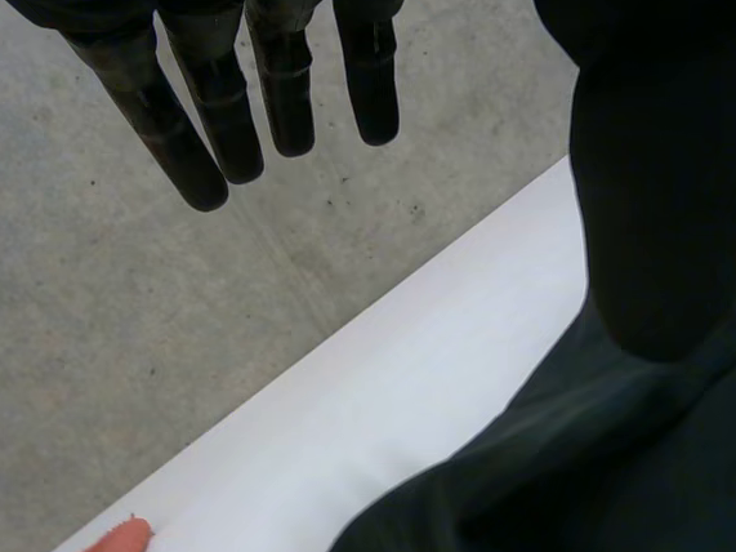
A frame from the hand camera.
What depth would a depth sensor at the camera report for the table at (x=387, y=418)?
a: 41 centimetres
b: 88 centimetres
a
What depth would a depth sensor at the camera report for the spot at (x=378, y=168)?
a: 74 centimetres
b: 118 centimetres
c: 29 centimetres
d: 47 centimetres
a
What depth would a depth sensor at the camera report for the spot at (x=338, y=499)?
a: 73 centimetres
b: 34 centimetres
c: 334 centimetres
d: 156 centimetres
b
